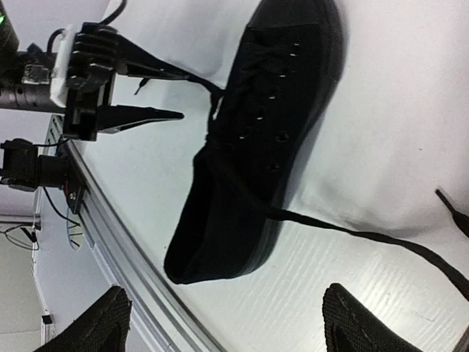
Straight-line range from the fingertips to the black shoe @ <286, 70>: 14.1 cm.
